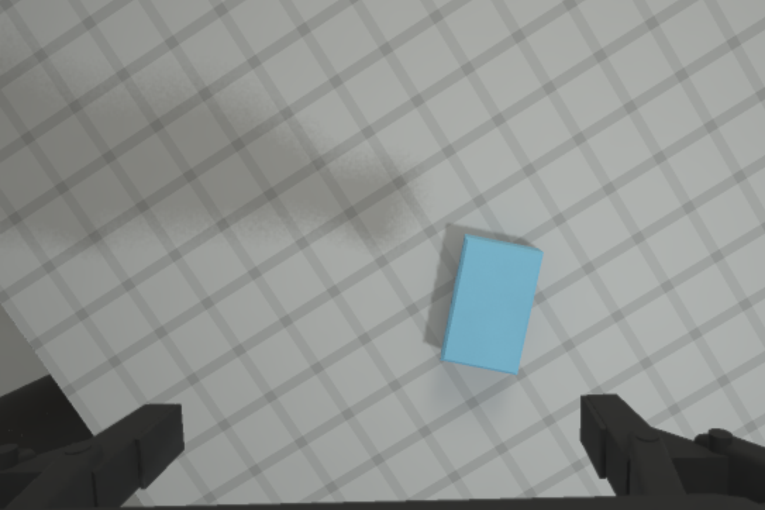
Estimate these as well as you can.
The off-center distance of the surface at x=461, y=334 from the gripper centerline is 0.9 in to the right.
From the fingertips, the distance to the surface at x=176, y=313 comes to 7.1 in.
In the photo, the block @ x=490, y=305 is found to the right of the gripper.
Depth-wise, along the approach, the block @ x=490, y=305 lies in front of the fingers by 4.4 in.
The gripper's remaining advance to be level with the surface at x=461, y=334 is 4.4 in.
